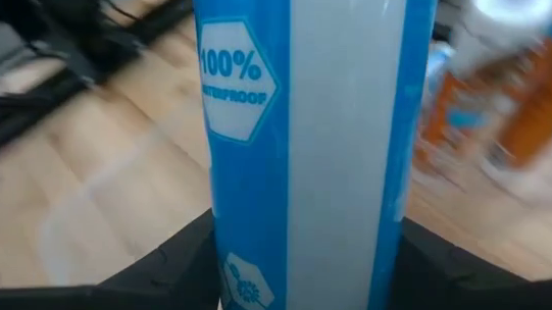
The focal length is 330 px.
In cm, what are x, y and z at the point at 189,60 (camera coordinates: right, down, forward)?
(-15.3, -16.6, 57.8)

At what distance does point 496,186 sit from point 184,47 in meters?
0.526

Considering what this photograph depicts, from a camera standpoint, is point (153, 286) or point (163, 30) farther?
point (163, 30)

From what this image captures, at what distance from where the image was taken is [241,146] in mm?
65

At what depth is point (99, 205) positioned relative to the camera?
0.436m

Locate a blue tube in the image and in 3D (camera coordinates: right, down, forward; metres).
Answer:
(311, 153), at (0.007, 0.000, 0.063)

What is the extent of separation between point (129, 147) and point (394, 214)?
0.481m

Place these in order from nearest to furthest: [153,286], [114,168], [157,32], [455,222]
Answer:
[153,286]
[455,222]
[114,168]
[157,32]

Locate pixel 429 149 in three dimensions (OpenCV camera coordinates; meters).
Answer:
(0.156, -0.006, 0.343)

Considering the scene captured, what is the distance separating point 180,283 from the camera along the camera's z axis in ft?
0.195

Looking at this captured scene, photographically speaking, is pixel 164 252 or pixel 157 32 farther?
pixel 157 32

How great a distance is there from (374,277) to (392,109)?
3.9 cm

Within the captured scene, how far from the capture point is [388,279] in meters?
0.081

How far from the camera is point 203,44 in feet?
0.217

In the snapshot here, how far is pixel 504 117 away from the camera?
34.7 centimetres

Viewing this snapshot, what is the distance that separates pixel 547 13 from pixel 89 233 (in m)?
0.495

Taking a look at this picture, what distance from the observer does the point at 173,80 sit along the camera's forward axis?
0.557 m

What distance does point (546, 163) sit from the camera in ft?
1.269
